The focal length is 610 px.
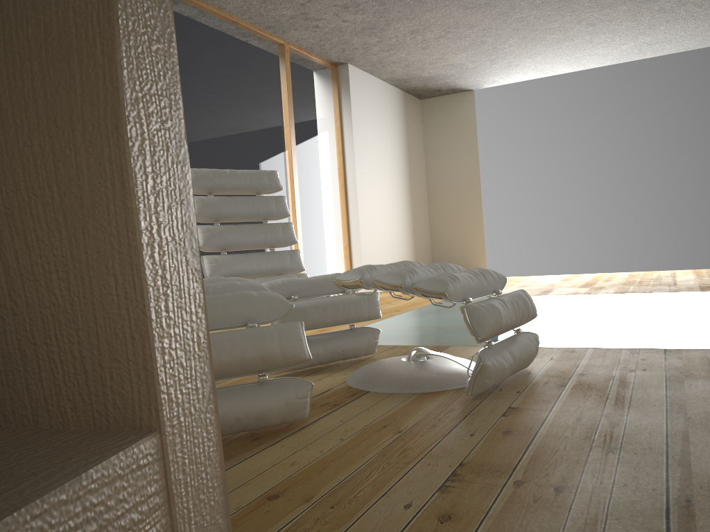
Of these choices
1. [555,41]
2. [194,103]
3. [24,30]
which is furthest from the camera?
[555,41]

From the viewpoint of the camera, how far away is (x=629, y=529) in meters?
1.03

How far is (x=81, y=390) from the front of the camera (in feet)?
0.82

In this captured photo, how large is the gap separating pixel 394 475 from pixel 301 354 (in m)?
0.51

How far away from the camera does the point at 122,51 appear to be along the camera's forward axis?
0.76ft

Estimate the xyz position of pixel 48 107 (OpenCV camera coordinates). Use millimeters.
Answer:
(-120, -55, 240)

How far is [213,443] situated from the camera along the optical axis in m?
0.28

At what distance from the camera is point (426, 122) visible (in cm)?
830

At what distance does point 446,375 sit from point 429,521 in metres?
1.06

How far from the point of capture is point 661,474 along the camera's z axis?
1.26m

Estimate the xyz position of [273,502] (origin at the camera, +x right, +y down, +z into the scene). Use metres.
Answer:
(-0.17, 0.52, 1.25)

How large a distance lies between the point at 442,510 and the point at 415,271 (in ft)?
3.57

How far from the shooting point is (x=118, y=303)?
0.79 ft

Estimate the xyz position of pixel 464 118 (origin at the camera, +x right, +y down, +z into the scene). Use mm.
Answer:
(1441, -1699, 8057)

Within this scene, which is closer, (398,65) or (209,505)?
(209,505)

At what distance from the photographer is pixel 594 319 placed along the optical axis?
3519 mm

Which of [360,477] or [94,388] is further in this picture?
[360,477]

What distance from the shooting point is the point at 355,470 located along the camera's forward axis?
1.39 metres

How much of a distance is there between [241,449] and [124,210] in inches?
58.4

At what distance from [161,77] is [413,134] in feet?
26.0

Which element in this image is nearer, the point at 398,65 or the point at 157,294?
the point at 157,294

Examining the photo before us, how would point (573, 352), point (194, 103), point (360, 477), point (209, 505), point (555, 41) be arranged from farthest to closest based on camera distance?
1. point (555, 41)
2. point (194, 103)
3. point (573, 352)
4. point (360, 477)
5. point (209, 505)

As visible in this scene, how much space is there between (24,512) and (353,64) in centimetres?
667
